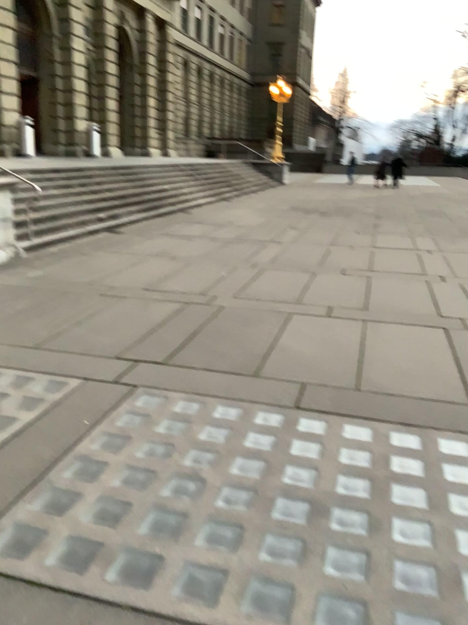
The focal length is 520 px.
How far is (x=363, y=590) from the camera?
1.97 meters

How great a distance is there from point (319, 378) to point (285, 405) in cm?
56

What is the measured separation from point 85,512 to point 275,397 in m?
1.51

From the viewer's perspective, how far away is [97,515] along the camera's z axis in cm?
234

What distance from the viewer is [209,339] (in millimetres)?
4527

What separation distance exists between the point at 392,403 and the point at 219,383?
118 centimetres

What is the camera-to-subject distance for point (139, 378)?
3.75m

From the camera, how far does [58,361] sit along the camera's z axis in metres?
4.00

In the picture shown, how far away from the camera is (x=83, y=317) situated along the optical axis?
4.95 m

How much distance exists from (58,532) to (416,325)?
3.74m

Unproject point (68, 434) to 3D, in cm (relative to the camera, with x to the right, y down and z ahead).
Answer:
(-94, 73, 296)

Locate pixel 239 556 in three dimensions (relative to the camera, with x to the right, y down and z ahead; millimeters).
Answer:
(24, 1023, 2123)

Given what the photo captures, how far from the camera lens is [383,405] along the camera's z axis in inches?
133

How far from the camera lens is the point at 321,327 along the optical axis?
4.86m

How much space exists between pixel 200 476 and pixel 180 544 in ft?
1.59

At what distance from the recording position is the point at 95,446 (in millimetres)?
2855

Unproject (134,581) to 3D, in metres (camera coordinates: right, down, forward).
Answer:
(-0.38, 1.05, 1.99)

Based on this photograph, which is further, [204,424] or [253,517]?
[204,424]

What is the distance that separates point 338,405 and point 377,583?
145 centimetres
